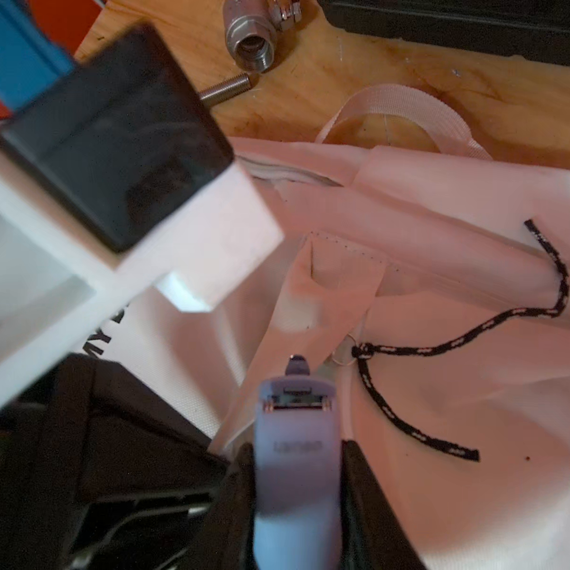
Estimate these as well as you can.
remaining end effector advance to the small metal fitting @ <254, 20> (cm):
27.5
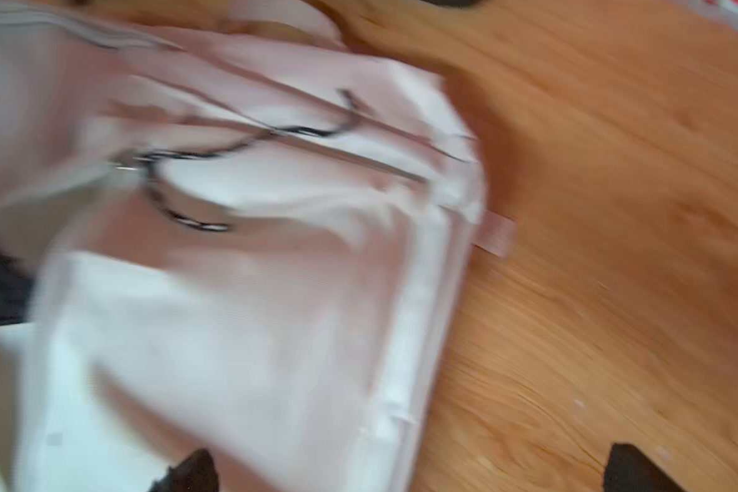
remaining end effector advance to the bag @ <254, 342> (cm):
8.7
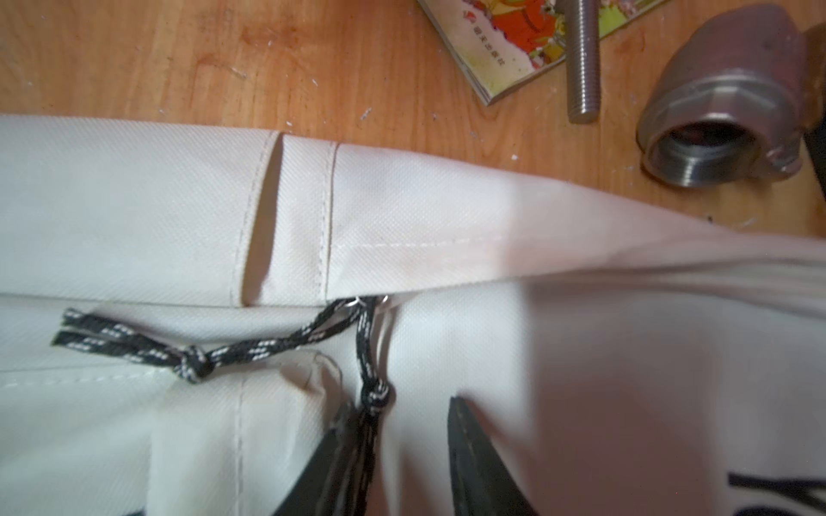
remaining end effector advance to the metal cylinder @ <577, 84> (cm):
9.1
